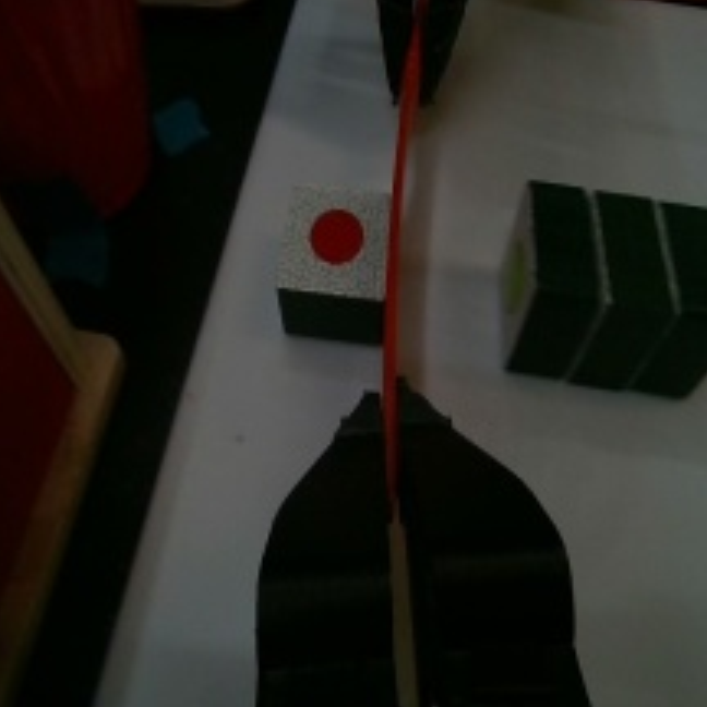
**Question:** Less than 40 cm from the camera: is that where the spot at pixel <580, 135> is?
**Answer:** yes

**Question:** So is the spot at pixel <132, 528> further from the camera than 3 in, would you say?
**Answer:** yes

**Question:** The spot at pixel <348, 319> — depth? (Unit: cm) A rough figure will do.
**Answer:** 17 cm

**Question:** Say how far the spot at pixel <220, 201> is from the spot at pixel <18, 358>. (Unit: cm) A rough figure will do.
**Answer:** 10 cm

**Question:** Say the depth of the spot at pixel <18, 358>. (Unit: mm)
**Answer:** 139 mm

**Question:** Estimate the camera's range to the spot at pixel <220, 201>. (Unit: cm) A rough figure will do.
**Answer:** 21 cm

